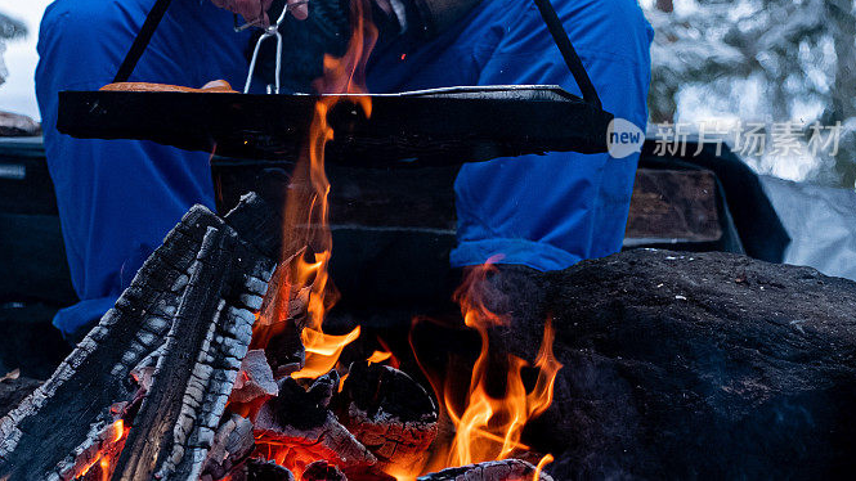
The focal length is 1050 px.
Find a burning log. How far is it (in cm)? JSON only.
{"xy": [309, 426], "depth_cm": 95.0}
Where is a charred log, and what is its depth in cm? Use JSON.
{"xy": [201, 354], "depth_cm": 89.1}
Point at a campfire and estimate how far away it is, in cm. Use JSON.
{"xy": [265, 363], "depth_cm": 95.1}
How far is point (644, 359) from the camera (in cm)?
94.4
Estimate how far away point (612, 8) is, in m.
1.14
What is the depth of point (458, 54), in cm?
126.5
